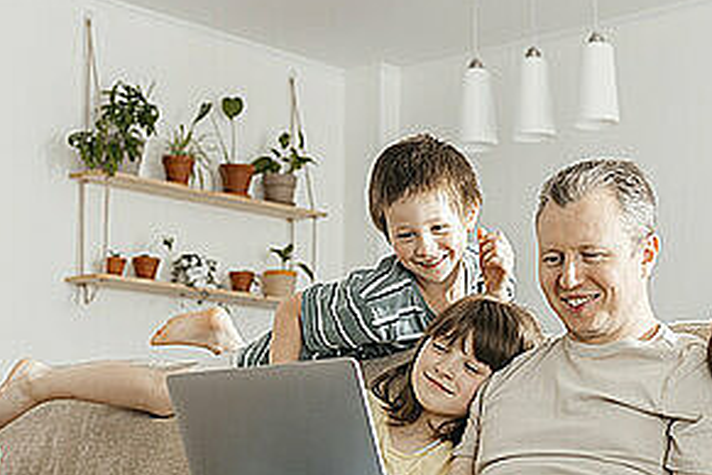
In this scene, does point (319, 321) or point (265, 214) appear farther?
point (265, 214)

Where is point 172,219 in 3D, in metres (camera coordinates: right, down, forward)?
(-0.71, -0.07, 5.76)

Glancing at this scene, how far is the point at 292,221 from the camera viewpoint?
20.6 feet

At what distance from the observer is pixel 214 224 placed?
591cm

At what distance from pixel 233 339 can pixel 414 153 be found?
92 cm

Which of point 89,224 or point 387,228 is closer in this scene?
point 387,228

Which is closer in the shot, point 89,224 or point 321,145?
point 89,224

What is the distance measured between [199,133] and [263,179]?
33cm

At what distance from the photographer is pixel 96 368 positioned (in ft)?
9.79

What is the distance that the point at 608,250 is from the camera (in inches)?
80.7

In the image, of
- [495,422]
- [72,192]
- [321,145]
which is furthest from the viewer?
[321,145]

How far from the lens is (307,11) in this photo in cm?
577

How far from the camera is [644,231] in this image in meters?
2.10

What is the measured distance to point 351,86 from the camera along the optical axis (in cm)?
656

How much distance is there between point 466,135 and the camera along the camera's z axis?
4.94m

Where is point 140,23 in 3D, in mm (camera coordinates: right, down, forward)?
(-827, -824, 5761)

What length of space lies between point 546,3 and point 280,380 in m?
4.08

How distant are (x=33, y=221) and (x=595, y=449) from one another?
3.66 meters

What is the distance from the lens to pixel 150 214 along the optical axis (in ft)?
18.6

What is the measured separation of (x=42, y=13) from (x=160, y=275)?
1.06 meters

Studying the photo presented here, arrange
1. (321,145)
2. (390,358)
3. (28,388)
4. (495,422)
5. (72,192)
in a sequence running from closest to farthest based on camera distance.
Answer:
1. (495,422)
2. (390,358)
3. (28,388)
4. (72,192)
5. (321,145)

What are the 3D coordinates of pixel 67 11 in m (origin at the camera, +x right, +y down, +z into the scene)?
(-1.06, -0.83, 5.52)

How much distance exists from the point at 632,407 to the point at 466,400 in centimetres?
32
